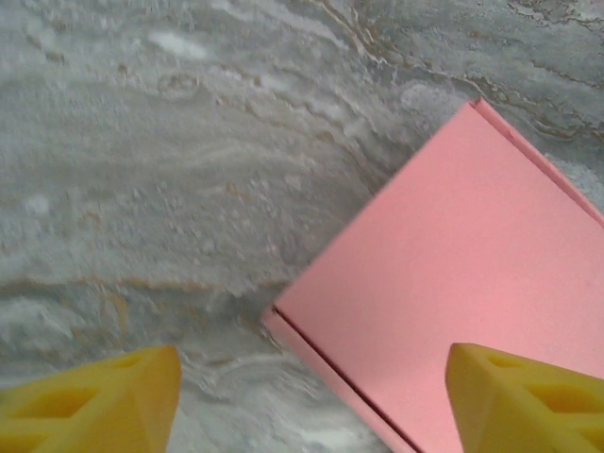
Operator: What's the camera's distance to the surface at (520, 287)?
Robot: 16.5 cm.
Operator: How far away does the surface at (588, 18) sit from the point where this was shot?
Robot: 28.1 cm.
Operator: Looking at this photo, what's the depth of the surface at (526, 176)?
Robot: 18.1 cm.
